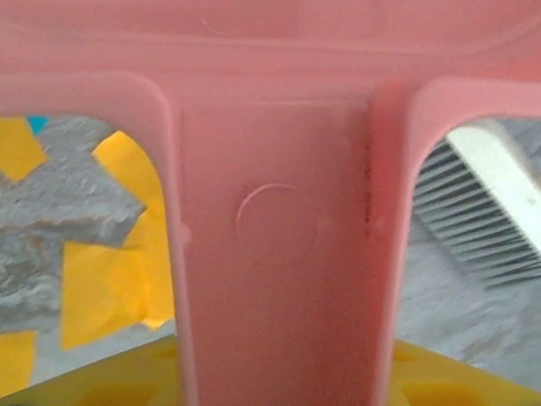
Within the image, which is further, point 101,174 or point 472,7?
point 101,174

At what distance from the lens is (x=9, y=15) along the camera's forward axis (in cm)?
7.8

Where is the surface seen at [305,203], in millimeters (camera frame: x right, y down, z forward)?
(4, 0, 54)

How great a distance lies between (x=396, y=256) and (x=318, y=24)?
0.153ft

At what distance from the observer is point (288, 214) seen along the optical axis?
2.12 inches

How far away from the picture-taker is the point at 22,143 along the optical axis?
326 millimetres

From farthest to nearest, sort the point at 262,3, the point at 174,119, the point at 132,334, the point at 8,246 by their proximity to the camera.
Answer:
the point at 132,334 > the point at 8,246 > the point at 262,3 > the point at 174,119

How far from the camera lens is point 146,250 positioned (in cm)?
35.3

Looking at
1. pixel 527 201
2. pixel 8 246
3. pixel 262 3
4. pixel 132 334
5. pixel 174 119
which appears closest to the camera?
pixel 174 119

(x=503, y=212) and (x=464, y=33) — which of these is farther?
(x=503, y=212)

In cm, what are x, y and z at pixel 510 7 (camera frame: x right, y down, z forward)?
(4.0, -3.2, 8.2)

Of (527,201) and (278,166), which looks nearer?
(278,166)

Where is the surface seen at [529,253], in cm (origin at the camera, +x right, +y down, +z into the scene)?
(20.0, 3.9, 39.9)

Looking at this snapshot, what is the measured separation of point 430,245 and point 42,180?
32.3 centimetres

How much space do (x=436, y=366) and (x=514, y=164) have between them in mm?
329

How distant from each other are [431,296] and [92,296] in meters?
0.283

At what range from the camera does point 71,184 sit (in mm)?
338

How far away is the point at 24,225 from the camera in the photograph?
0.323m

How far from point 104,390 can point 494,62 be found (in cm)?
7.1

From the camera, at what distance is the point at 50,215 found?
1.083 ft

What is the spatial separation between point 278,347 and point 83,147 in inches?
12.45

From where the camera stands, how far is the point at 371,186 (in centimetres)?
5.3

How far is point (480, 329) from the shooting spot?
47.5cm
